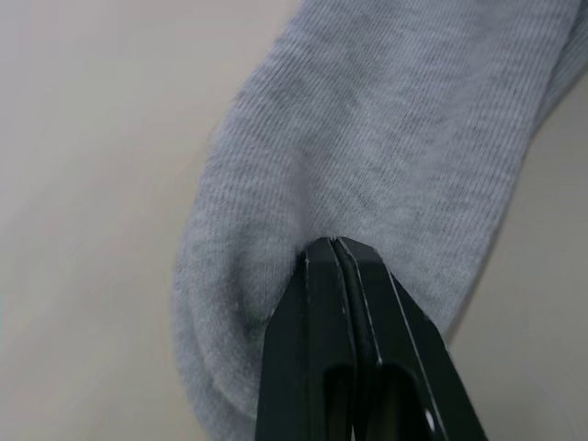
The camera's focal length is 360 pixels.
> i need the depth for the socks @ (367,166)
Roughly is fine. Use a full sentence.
The picture puts the socks @ (367,166) at a depth of 9 centimetres.
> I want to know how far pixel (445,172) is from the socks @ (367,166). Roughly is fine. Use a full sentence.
The 3D distance between pixel (445,172) and the socks @ (367,166) comes to 2 centimetres.
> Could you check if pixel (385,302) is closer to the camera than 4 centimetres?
no
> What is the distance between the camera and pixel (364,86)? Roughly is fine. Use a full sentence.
Measured from the camera, pixel (364,86) is 10 centimetres away.
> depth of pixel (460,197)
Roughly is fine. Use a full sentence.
The depth at pixel (460,197) is 9 centimetres.
